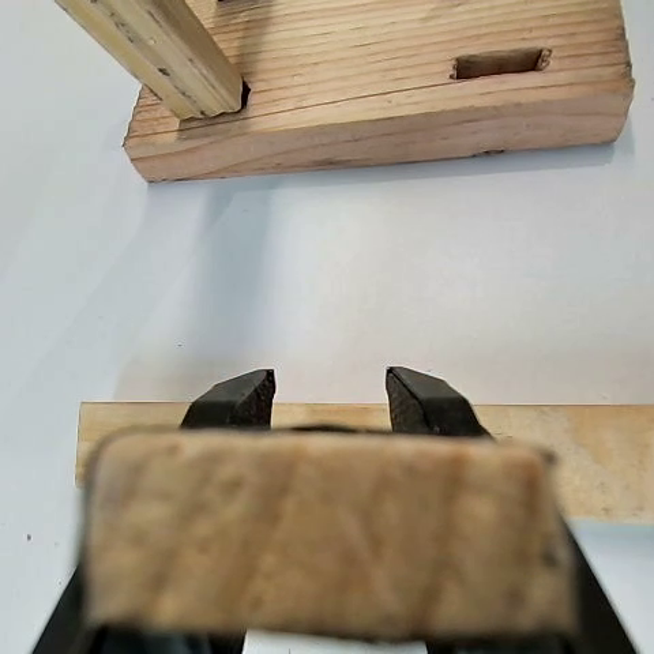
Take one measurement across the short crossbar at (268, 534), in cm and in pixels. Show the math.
Actual size ≈ 6.4 cm
Opposite edges: (81, 531), (567, 540)
Apparent size = √((567 − 81)² + (540 − 531)²) = 486 px
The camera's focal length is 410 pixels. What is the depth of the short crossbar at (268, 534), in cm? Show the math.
Distance = focal length × actual size / apparent size = 410 × 6.4 / 486 = 5.4 cm
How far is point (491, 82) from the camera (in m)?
0.174
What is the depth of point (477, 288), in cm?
17.7
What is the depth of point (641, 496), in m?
0.127
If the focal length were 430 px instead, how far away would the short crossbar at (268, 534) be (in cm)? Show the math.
Distance = focal length × actual size / apparent size = 430 × 6.4 / 486 = 5.7 cm
